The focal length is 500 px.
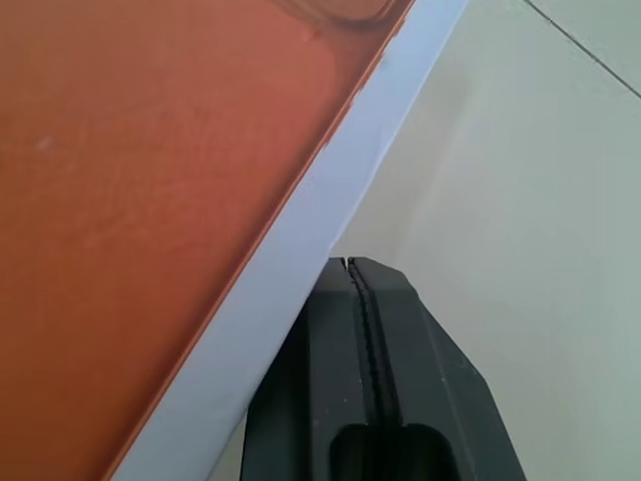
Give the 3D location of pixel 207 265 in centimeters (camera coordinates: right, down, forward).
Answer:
(-1.6, 0.4, 7.2)

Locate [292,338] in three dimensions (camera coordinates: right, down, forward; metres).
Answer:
(-0.004, 0.013, 0.066)

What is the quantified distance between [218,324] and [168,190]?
2.4 cm

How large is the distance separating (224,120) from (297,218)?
0.078 feet

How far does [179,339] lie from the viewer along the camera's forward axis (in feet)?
0.229

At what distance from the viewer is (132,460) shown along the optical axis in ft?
0.187

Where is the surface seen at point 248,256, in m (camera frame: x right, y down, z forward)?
(-0.010, 0.002, 0.072)

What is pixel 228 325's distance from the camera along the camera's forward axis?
6.3 cm

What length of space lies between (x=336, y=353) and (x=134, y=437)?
0.092 feet

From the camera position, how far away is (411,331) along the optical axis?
66 millimetres

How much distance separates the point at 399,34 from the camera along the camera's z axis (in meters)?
0.082

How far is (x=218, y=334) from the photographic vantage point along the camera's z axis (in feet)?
0.206

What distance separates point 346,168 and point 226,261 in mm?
22

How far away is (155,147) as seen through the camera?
0.077 metres

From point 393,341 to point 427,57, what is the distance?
0.159 feet

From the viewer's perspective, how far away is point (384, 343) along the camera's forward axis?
0.209 ft

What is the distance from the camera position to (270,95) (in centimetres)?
8.4

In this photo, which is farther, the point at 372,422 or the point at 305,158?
the point at 305,158
